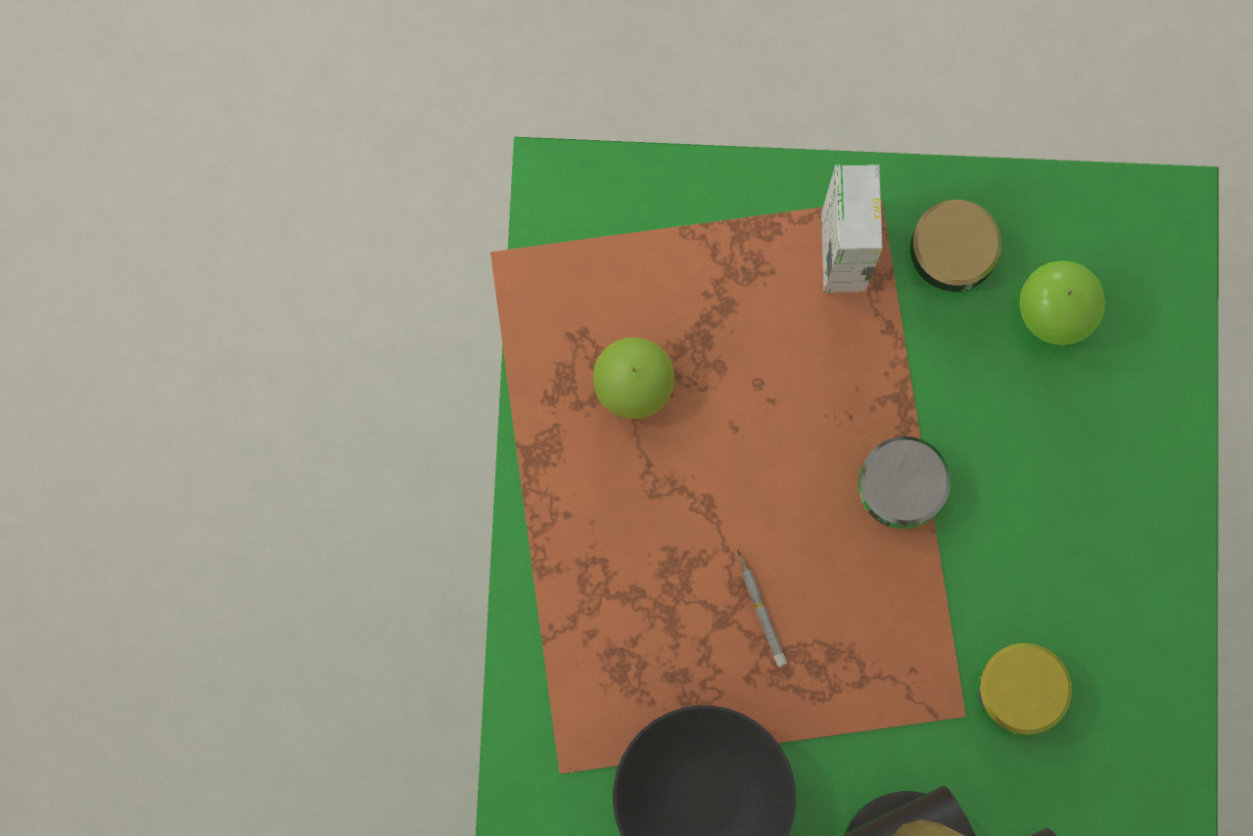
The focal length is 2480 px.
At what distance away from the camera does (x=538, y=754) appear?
2.330 m

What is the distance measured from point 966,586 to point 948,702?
11.1 centimetres

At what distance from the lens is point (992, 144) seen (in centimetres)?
325.9

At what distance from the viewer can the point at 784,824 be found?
2.278 m

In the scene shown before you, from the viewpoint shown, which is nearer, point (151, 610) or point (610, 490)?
point (610, 490)

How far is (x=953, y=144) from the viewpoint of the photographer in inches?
128.29

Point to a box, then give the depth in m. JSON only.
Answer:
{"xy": [851, 228], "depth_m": 2.242}

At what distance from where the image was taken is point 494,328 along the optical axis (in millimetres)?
3215

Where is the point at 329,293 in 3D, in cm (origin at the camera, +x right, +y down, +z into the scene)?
(-38.6, -16.2, 322.3)

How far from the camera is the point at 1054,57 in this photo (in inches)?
129.13

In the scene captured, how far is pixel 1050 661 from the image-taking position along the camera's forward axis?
2310 millimetres

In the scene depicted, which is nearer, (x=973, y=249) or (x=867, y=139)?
(x=973, y=249)

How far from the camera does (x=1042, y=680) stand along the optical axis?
2307 mm

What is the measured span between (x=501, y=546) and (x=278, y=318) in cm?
94.8

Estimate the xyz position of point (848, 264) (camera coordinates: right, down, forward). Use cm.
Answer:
(20.5, -14.2, 229.8)

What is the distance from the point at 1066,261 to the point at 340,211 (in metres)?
1.192

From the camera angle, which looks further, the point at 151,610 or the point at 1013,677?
the point at 151,610

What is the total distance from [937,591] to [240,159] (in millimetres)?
1307
